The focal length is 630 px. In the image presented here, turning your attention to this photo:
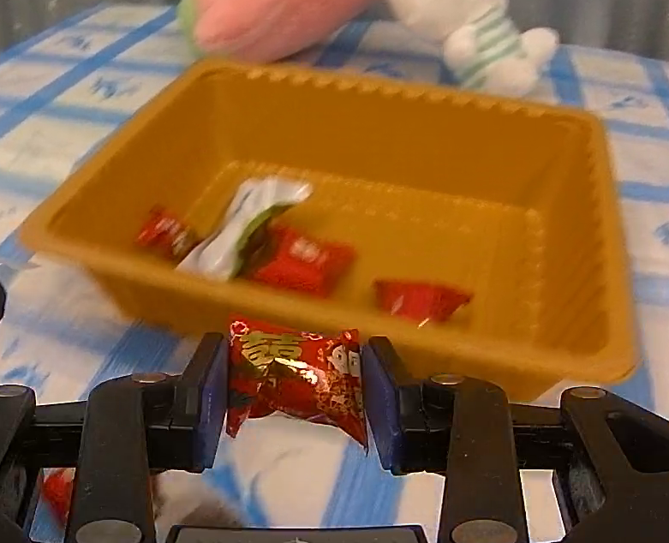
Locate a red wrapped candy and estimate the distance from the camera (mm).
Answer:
[300, 375], 134 mm

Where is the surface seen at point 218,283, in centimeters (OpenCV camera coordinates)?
(-4.7, 0.5, 25.6)

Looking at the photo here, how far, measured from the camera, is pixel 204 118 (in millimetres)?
407

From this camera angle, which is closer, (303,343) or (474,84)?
(303,343)

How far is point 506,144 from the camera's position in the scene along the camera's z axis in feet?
1.256

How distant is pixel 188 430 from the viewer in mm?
91

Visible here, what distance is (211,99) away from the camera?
16.20 inches

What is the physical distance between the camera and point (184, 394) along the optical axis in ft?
0.323

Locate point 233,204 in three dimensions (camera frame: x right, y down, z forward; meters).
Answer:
(-0.058, -0.038, 0.362)

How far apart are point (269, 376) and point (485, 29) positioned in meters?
0.437

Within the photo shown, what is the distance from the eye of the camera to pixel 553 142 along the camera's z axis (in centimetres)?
37.3

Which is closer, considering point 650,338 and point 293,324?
point 293,324

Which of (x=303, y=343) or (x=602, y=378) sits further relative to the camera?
(x=602, y=378)

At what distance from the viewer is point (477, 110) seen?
0.378 metres

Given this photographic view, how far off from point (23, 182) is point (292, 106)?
0.653 ft

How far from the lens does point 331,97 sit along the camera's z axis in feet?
1.307

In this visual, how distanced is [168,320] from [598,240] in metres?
0.210

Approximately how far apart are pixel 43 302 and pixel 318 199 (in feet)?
0.594
